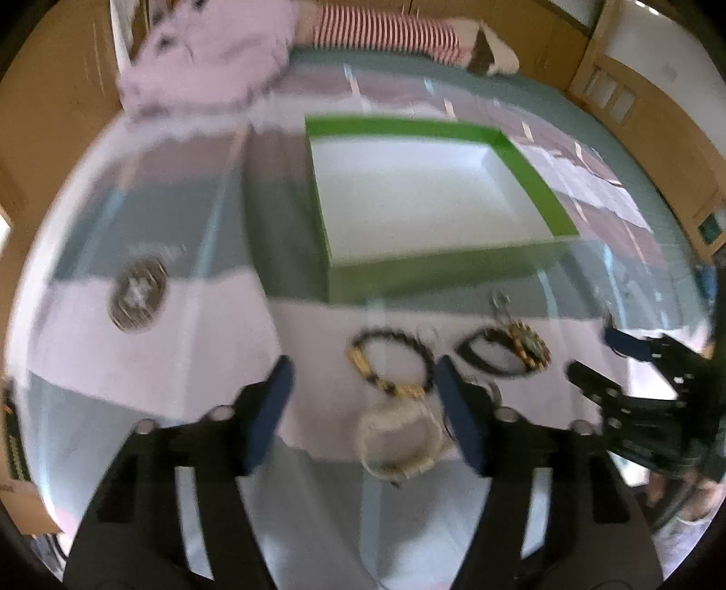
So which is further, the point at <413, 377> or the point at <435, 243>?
The point at <435, 243>
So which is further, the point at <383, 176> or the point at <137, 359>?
The point at <383, 176>
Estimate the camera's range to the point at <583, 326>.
25.9 centimetres
